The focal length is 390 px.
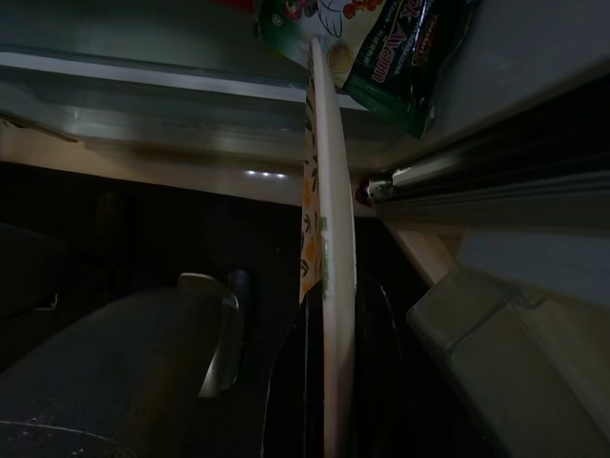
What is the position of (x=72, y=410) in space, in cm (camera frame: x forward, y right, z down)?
(15.1, -9.2, 7.2)

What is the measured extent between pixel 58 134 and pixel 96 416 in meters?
0.70

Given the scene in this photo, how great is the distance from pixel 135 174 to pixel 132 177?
11mm

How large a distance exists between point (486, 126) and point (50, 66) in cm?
43.2

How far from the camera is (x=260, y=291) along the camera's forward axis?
763mm

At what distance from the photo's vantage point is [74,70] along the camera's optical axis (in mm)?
408

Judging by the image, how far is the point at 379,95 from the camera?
32.6 centimetres

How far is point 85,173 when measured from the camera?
750mm

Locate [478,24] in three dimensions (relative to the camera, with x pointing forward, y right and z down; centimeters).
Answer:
(25.7, 11.5, -13.5)

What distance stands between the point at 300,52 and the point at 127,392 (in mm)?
276

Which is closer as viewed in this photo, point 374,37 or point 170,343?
point 170,343

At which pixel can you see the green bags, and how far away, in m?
[391, 44], 0.313 m

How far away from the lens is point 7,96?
535mm

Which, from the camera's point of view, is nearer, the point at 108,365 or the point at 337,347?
the point at 337,347

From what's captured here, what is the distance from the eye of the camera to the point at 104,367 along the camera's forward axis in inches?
7.11

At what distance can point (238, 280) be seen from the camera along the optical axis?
74.1cm

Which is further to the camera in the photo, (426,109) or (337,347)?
(426,109)

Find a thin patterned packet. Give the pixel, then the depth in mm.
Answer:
(324,239), 79 mm

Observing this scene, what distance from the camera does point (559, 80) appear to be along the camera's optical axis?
176mm
